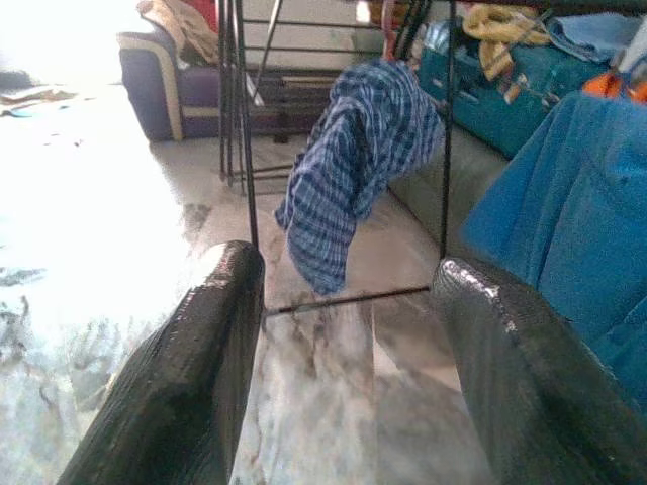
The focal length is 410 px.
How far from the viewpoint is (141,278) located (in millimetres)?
1146

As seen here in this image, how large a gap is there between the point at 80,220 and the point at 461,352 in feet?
4.944

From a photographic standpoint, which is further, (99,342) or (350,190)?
(99,342)

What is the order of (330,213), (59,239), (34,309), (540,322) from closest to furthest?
(540,322)
(330,213)
(34,309)
(59,239)

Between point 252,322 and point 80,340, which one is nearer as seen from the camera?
point 252,322

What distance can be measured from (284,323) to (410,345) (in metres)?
0.328

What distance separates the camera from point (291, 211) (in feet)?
1.468

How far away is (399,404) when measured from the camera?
91.0 cm

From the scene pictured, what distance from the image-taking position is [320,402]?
35.14 inches

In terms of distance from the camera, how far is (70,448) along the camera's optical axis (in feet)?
2.514

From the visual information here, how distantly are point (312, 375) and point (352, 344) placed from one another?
13.8 cm

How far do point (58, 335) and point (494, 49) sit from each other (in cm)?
127.4

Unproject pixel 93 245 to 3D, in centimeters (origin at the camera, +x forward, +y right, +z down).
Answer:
(124.4, -71.0, 1.3)

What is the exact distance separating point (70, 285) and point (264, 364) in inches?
23.09

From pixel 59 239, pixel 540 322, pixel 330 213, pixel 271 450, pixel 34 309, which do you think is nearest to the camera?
pixel 540 322

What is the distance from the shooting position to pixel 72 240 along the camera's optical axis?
4.095ft

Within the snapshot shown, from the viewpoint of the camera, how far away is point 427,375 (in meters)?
0.978

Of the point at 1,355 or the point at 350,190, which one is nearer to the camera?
the point at 350,190

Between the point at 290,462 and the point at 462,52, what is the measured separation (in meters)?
1.093

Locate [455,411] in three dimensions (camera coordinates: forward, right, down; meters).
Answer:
(0.908, 0.286, 0.381)

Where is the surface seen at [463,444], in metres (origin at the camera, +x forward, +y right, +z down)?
(0.851, 0.285, 0.425)

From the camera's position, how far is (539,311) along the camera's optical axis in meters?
0.067

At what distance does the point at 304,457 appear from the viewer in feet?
2.611
